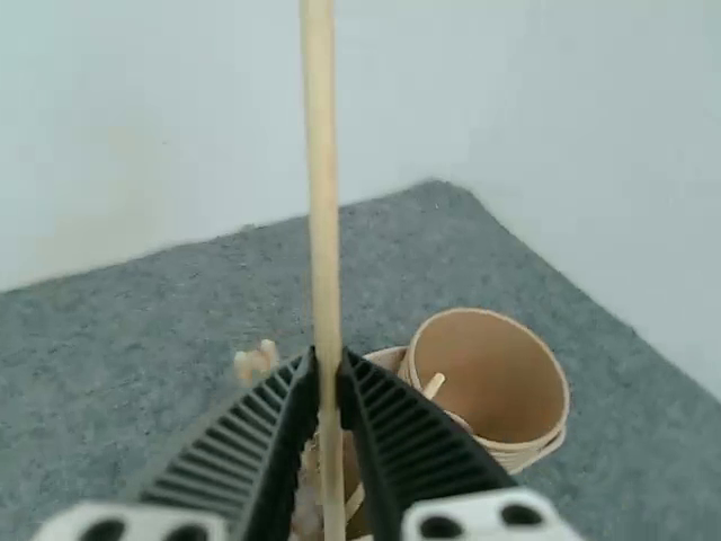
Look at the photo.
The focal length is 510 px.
The point at column 18, row 77 vs the point at column 362, row 230: is the first one nearer the camera? Answer yes or no.
Answer:
Yes.
The point at column 650, row 260 vs the point at column 25, row 443: is the first one nearer the camera? Answer yes or no.
Answer:
No.
The point at column 118, row 195 vs the point at column 42, row 389: is the first one nearer the camera? Answer yes or no.
Answer:
No.
Calculate the distance from the point at column 362, row 230 to the point at column 18, row 77. Tell me briefly.
Answer:
Looks like 31.4cm.
How far is the point at column 650, row 260 away from the point at column 118, row 195? Tell me briefly.
Answer:
Roughly 55.5cm in a straight line.
